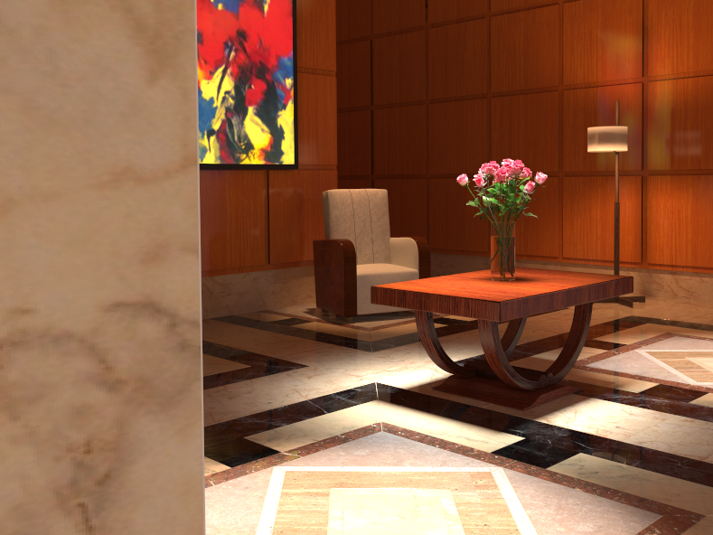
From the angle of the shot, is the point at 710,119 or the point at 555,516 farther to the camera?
the point at 710,119

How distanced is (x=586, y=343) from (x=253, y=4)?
11.3 feet

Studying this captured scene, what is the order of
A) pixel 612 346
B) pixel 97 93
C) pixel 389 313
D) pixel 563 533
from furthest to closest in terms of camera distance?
1. pixel 389 313
2. pixel 612 346
3. pixel 563 533
4. pixel 97 93

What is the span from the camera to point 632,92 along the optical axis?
6.99 meters

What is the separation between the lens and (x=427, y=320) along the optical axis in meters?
3.78

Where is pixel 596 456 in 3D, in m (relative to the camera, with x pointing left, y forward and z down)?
(-0.89, 3.07, 0.70)

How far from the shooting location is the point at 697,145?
6.66m

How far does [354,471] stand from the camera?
9.54 ft

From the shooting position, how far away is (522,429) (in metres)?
3.39

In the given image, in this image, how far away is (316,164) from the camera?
6.68 meters

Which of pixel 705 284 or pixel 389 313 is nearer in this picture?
pixel 389 313

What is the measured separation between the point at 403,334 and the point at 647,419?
2.11 meters

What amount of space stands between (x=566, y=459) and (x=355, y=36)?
7.09 m

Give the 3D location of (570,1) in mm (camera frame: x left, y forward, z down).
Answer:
(-1969, 7328, -2448)

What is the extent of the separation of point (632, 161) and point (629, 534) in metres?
5.19

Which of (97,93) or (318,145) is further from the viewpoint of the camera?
(318,145)

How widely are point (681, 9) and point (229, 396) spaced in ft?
16.7

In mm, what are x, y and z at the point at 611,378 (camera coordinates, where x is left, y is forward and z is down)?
(-1309, 4247, 566)

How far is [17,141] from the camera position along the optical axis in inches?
9.3

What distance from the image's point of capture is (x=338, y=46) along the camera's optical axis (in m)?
9.43

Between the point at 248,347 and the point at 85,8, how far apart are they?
484 cm

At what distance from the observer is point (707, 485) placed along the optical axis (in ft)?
9.18

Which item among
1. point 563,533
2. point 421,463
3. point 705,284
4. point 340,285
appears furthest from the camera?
point 705,284
